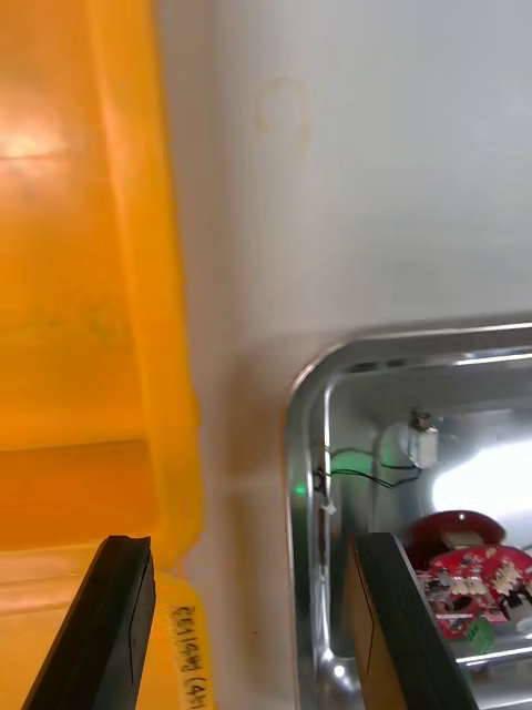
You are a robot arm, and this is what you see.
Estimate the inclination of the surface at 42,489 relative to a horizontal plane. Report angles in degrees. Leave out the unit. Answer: 88
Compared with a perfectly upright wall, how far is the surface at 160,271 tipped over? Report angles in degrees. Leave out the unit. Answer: 89
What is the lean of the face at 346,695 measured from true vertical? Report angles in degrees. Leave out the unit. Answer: 44
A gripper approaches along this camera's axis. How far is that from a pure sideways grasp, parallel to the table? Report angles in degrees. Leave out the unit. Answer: 70
